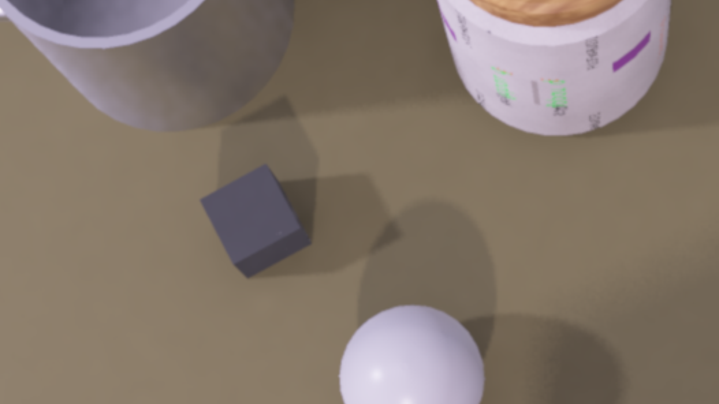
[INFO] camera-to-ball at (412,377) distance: 0.546 m
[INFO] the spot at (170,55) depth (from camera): 0.548 m
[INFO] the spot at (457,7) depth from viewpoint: 0.511 m
